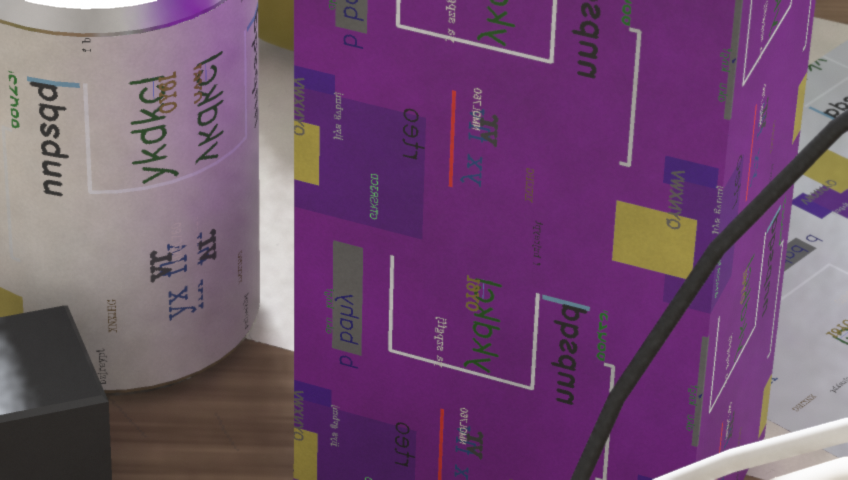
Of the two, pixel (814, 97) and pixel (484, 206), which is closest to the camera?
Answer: Pixel (484, 206).
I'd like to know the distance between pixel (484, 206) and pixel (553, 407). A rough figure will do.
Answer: ~0.05 m.
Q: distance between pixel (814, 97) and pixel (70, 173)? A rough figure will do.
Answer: ~0.25 m.
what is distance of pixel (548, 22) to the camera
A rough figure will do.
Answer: ~0.62 m.
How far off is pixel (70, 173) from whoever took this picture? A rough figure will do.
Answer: ~0.70 m.
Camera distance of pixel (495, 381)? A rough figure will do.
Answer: ~0.68 m.
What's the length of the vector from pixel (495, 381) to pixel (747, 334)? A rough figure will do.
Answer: ~0.06 m.
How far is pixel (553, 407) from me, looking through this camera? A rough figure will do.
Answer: ~0.67 m.
